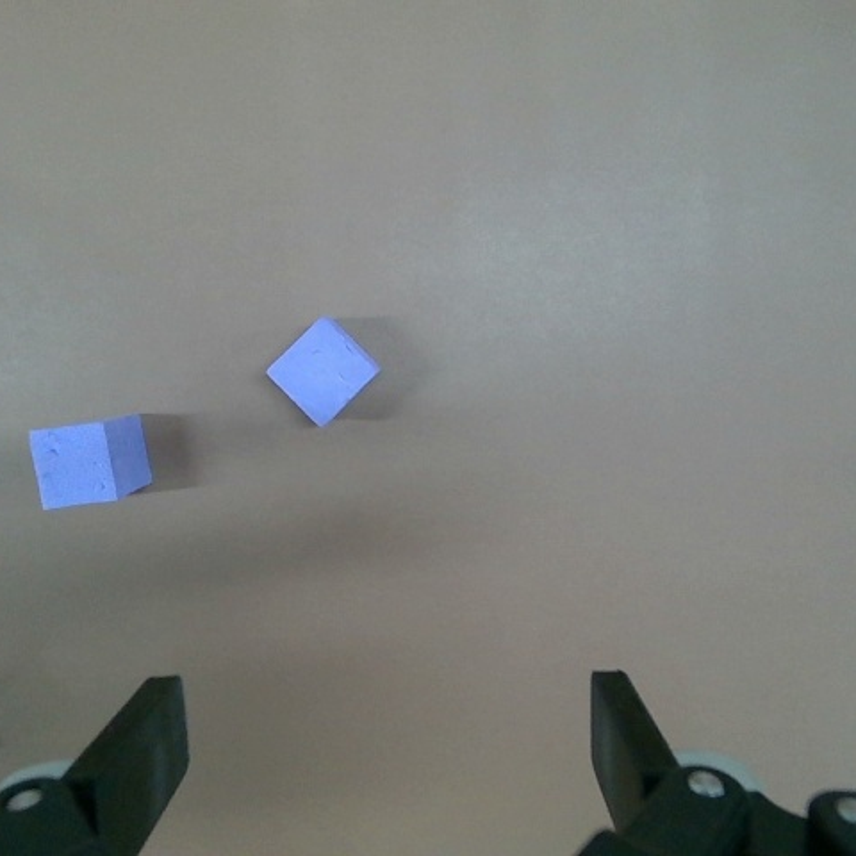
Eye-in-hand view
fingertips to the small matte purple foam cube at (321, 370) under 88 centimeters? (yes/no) Yes
